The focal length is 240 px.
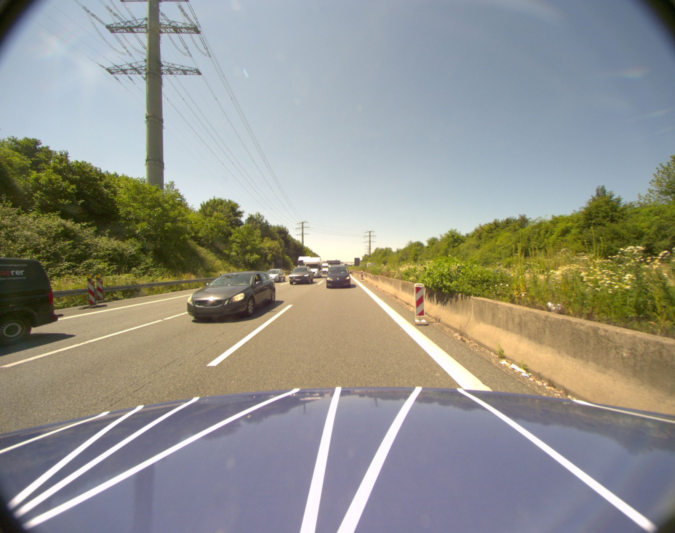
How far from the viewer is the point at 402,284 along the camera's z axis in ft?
34.3

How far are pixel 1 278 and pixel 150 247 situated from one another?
819 inches

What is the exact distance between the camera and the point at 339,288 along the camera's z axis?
17.9 meters

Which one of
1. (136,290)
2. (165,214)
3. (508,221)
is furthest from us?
(508,221)

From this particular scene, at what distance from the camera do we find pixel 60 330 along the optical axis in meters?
7.04

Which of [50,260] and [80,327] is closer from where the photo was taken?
[80,327]

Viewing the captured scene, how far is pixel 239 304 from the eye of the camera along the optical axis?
23.0 feet

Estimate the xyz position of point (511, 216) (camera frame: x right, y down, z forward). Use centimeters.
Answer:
(3161, -965, 4342)

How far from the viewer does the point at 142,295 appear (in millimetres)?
15178

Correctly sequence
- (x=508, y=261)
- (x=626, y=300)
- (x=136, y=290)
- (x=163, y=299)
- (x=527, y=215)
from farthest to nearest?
(x=527, y=215), (x=508, y=261), (x=136, y=290), (x=163, y=299), (x=626, y=300)

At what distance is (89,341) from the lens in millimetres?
5858

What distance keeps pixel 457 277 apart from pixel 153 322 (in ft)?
30.7

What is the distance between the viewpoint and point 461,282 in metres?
5.73

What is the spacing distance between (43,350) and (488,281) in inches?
391

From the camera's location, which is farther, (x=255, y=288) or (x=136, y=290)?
(x=136, y=290)

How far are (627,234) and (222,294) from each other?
3200 centimetres

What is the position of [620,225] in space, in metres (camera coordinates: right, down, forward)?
(25.70, -3.99, 21.62)

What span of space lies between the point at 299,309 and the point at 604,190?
39937 millimetres

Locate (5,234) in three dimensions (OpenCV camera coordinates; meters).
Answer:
(-17.99, -1.85, 12.80)

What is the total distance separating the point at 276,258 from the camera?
194ft

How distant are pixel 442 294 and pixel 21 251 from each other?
67.7ft

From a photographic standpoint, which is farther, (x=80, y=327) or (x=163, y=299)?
(x=163, y=299)

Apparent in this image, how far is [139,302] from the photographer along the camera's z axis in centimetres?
1282
